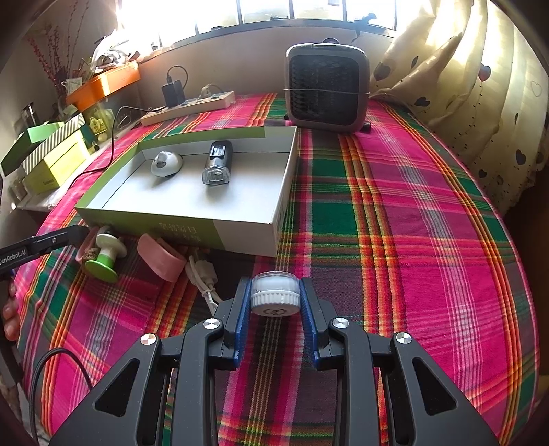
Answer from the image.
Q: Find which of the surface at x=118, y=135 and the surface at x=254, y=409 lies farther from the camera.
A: the surface at x=118, y=135
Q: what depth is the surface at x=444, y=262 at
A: 128 mm
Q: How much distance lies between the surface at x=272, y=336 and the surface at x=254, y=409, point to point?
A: 48 mm
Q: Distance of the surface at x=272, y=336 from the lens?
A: 114 mm
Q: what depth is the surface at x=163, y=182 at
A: 227 mm
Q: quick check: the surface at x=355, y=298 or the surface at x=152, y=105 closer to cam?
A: the surface at x=355, y=298
